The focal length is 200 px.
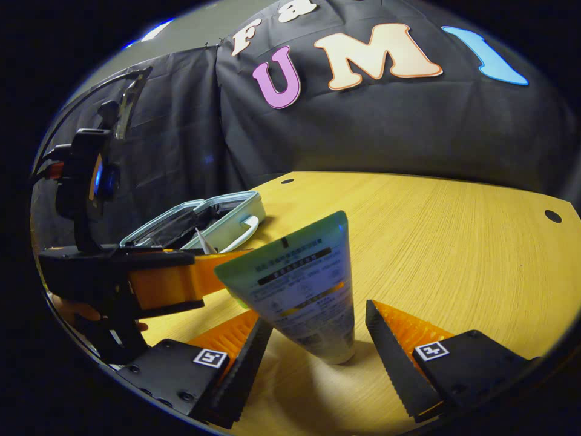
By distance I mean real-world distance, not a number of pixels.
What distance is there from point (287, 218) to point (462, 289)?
0.40 m

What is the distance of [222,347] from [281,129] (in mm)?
900

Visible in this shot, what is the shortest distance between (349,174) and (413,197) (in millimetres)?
311

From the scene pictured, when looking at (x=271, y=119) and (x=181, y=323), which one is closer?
(x=181, y=323)

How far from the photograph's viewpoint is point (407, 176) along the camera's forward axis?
1.686 ft

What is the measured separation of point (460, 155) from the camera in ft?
1.20

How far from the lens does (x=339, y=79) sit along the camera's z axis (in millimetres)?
484

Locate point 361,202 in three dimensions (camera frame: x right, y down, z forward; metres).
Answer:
(0.166, -0.043, 0.443)

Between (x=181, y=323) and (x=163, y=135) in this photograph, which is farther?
(x=163, y=135)

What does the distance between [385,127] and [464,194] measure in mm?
332

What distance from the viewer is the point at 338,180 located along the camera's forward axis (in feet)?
2.09

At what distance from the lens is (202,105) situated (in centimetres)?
99.9

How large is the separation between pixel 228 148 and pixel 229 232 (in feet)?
3.27

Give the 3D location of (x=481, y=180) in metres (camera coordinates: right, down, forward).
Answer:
(0.535, -0.130, 0.346)

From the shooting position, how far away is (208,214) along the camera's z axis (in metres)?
0.57

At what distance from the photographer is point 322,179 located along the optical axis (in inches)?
27.46

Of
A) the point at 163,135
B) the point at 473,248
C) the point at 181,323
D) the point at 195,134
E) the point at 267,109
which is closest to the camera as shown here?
the point at 473,248

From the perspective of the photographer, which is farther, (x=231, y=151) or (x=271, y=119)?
(x=231, y=151)

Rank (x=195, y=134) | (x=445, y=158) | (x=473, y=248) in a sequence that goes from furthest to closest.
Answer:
1. (x=195, y=134)
2. (x=445, y=158)
3. (x=473, y=248)

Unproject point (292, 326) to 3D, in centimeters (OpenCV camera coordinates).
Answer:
(-0.1, 6.0, 8.4)

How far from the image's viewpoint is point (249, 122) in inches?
36.53

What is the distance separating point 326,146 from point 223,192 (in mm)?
764

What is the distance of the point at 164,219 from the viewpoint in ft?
2.00
